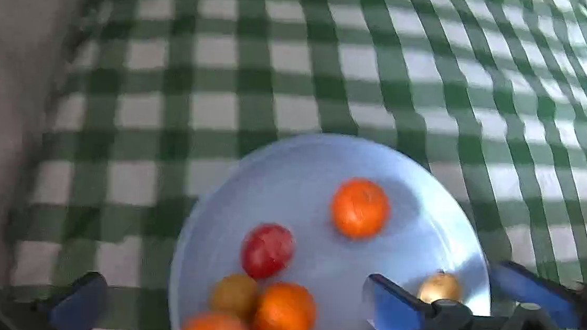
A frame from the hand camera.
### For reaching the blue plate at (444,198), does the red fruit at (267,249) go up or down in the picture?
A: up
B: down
A

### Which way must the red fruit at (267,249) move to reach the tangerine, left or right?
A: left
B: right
B

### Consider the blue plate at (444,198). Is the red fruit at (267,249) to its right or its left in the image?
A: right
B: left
B

